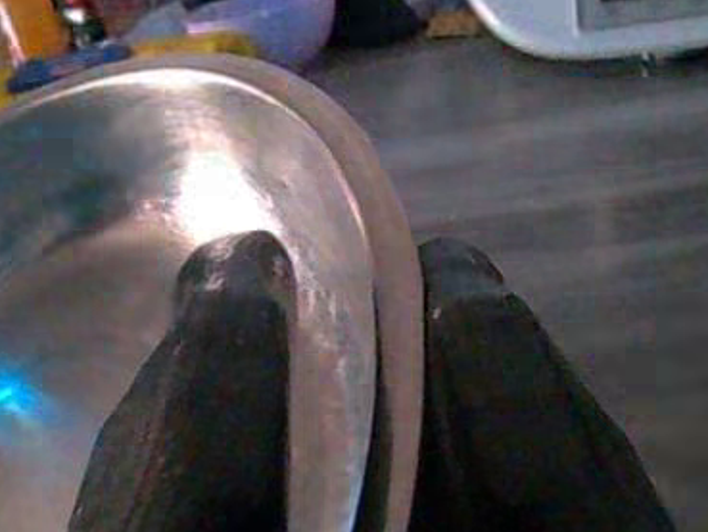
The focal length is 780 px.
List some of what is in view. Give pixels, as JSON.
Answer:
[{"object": "steel plate", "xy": [18, 435]}]

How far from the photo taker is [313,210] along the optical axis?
0.405 ft

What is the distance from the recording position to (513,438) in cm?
6.5

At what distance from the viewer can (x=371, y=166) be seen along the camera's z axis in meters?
0.107

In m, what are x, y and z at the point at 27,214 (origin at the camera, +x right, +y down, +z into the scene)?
(-0.076, -0.012, 0.175)

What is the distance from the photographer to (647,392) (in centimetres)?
24.2

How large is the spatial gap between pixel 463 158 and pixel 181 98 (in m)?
0.296

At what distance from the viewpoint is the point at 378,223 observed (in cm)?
9.6

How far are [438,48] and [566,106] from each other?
0.195 meters

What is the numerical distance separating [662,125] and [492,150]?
88 millimetres

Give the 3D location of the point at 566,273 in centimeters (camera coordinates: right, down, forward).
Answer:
(8.1, 0.3, 30.7)

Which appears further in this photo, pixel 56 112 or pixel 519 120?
pixel 519 120

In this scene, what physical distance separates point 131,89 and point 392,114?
1.227 ft

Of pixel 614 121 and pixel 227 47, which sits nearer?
pixel 614 121

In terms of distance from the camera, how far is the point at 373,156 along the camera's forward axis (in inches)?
4.34

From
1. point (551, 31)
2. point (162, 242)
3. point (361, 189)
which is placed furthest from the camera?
point (551, 31)

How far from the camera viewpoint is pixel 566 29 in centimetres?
49.3

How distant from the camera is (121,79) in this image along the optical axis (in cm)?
15.1
